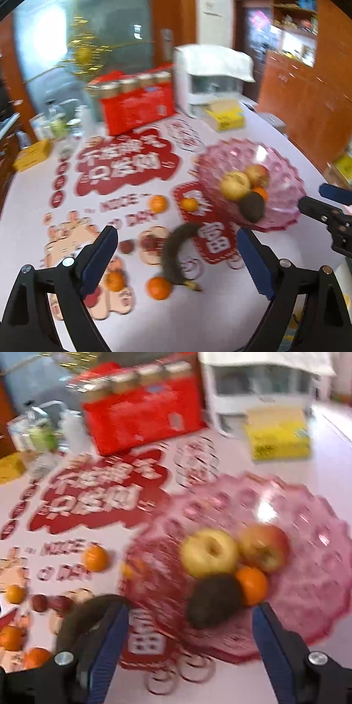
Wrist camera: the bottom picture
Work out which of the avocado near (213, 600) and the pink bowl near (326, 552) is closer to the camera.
avocado
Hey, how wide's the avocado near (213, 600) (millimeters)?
64
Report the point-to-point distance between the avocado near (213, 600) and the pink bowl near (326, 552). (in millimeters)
162
